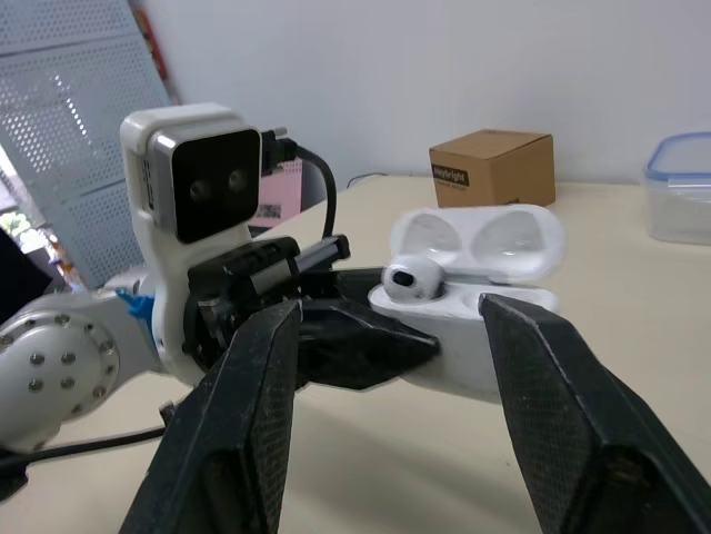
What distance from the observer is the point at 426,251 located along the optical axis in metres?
0.14

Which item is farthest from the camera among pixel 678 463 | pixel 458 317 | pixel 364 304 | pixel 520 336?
pixel 364 304

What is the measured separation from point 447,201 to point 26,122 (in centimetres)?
115.1

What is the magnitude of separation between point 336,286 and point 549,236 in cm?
8.8

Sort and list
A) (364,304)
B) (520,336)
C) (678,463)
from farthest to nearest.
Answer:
1. (364,304)
2. (520,336)
3. (678,463)

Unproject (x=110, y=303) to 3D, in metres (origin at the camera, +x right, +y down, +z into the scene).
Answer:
(-0.118, 0.016, 0.205)

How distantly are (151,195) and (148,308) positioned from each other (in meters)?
0.07

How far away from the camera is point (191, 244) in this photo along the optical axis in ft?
0.56

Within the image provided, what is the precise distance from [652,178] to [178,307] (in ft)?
1.50

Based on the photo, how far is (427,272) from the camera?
0.426ft

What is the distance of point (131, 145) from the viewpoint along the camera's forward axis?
0.15 metres

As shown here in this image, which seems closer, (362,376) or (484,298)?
(484,298)

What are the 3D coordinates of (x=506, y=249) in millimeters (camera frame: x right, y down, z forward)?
(44, -6, 128)

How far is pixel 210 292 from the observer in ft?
0.55

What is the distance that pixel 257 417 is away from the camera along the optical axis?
6.3 centimetres

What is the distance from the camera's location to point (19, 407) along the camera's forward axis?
0.19m

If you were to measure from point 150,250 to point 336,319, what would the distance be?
0.273 ft

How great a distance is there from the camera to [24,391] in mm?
187

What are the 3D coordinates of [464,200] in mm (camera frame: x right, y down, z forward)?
(151, -97, 612)

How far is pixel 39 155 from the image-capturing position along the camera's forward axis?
116.5 cm

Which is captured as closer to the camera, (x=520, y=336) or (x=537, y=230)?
(x=520, y=336)

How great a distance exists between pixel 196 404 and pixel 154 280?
128mm

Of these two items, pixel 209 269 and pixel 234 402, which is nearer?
pixel 234 402
